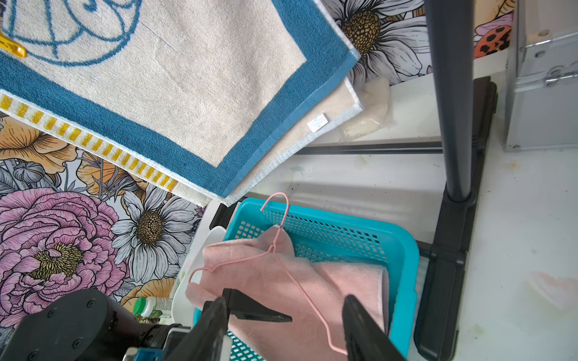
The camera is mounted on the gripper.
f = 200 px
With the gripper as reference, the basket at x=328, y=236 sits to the right.
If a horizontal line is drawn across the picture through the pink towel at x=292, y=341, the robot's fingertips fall above it.
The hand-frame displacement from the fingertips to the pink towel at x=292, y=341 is 1.1 cm right, 22.9 cm down and 10.8 cm forward.
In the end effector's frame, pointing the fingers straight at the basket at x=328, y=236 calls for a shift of 7.5 cm right and 14.1 cm down.
